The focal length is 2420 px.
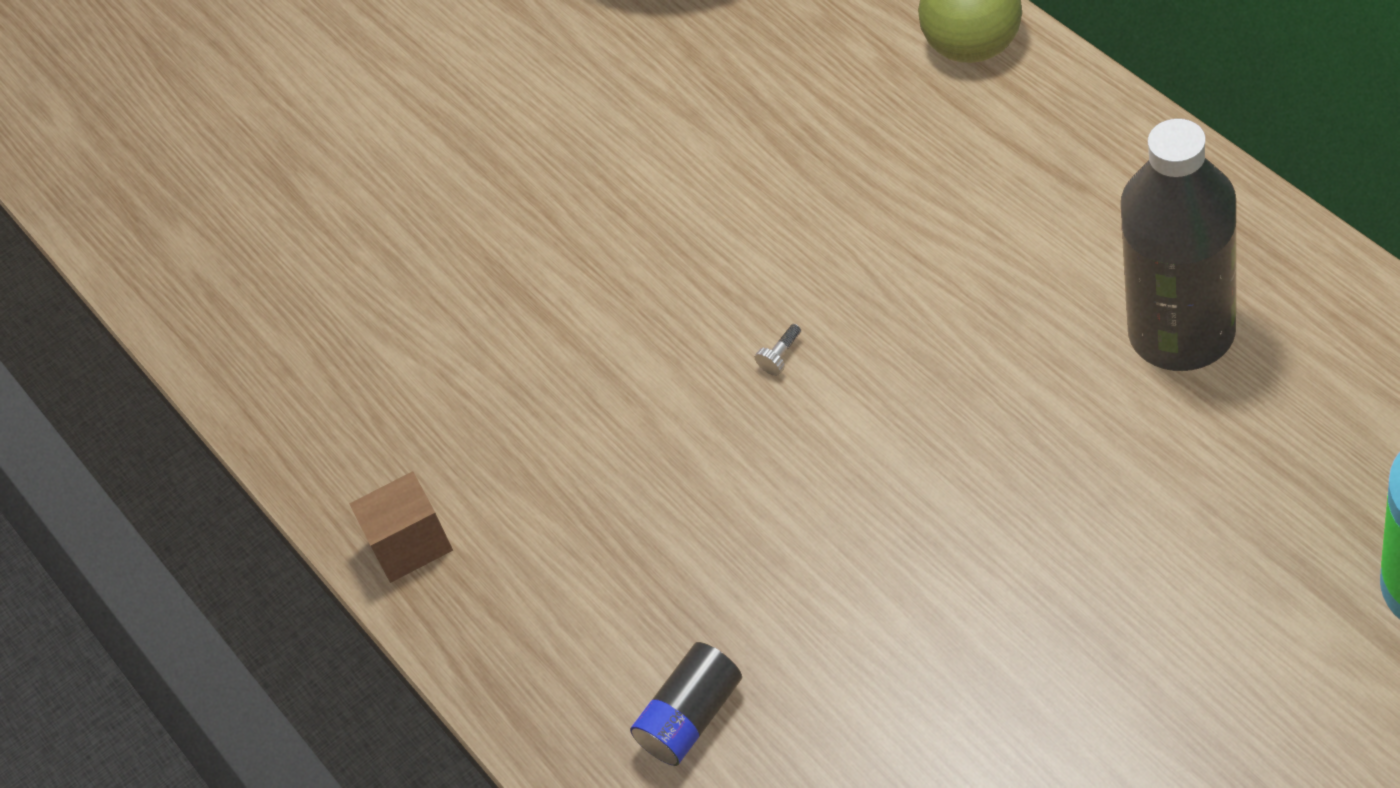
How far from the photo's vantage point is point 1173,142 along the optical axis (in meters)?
1.30

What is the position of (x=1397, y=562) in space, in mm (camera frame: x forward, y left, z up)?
(1258, -363, -88)

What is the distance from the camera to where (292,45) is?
1713 millimetres

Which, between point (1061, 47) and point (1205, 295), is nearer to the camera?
point (1205, 295)

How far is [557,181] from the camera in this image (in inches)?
62.64

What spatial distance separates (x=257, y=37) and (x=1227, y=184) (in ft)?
2.41

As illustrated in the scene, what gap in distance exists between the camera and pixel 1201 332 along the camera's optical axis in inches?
54.59

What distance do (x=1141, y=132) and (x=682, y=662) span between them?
47.1 centimetres

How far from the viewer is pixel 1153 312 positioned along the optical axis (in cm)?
137.9

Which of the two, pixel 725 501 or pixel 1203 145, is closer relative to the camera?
pixel 1203 145

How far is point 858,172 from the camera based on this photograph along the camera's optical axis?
1.55 m

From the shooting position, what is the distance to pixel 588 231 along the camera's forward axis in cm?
156.0

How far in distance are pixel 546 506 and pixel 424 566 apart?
0.08 meters

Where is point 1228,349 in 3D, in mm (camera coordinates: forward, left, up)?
(1418, -310, 26)

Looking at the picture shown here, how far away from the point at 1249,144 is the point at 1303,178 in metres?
0.06

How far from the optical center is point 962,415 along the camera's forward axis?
4.672 feet

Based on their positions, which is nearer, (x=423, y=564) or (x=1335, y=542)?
(x=1335, y=542)
